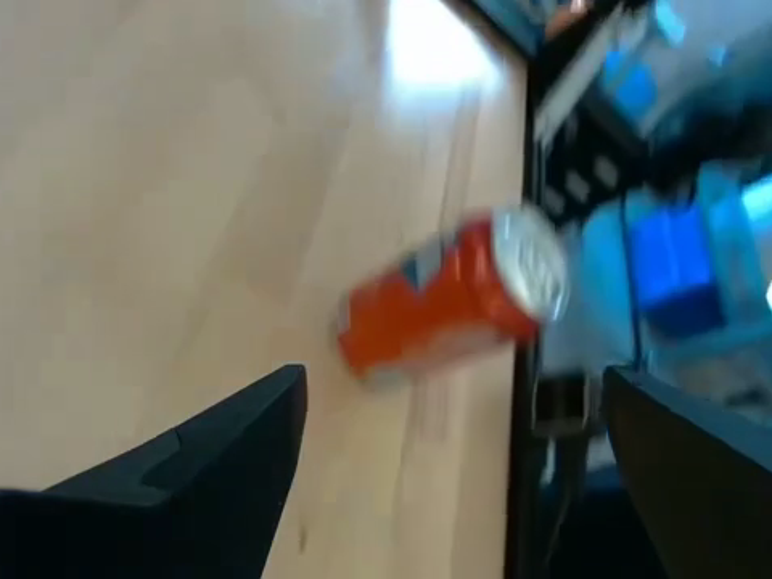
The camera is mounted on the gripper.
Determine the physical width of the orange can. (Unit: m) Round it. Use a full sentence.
The real-world width of the orange can is close to 0.06 m.

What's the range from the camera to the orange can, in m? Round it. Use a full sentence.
In this image, the depth of the orange can is roughly 0.23 m.

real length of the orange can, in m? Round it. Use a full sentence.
From one end to the other, the orange can is roughly 0.13 m.

